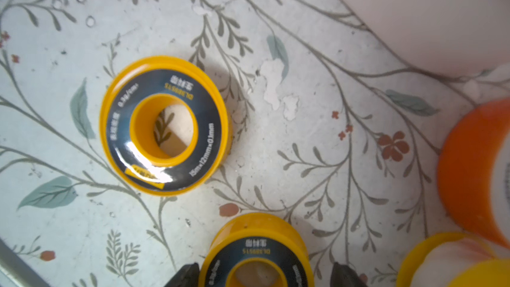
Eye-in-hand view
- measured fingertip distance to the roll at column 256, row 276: 1.8 centimetres
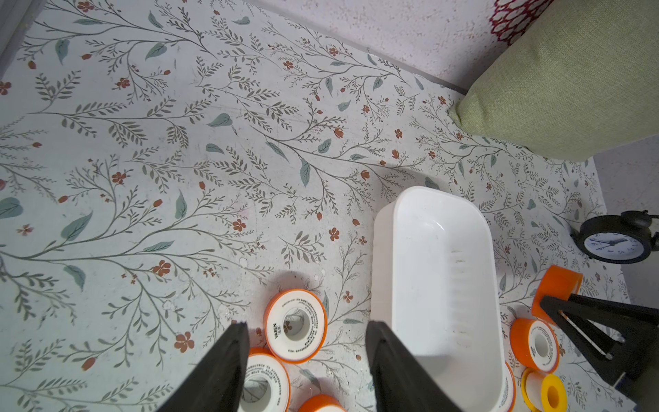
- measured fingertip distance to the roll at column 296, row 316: 18.7 centimetres
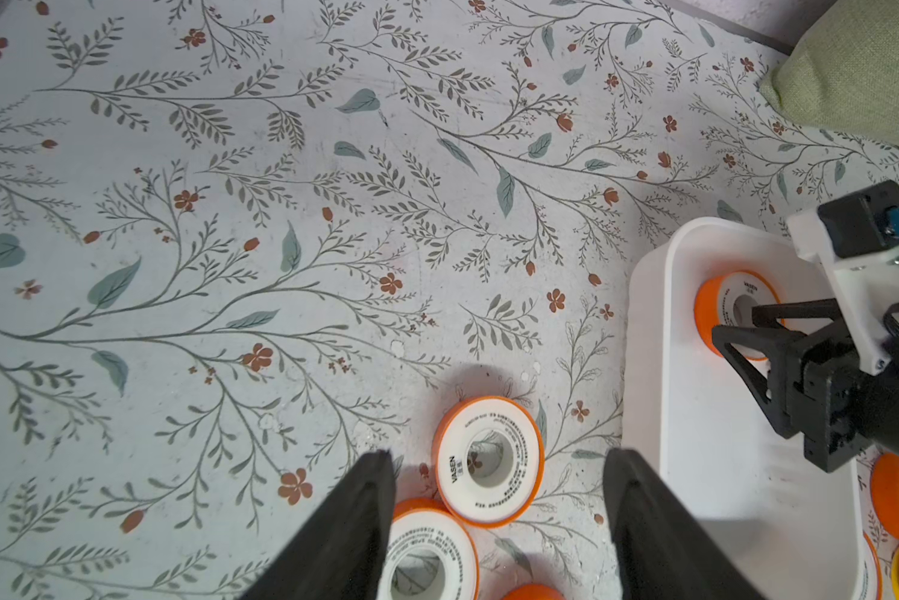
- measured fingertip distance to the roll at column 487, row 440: 18.8 centimetres
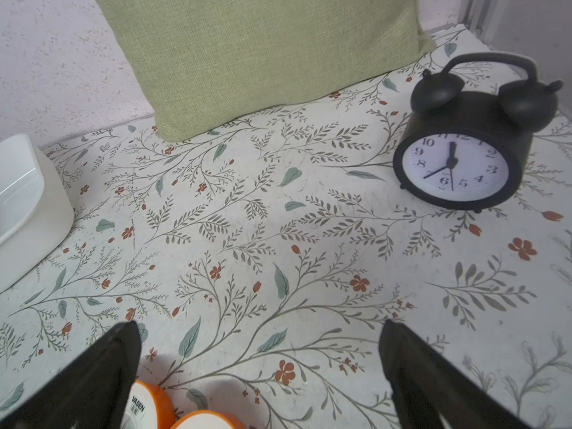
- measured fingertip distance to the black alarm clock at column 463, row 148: 20.3 centimetres
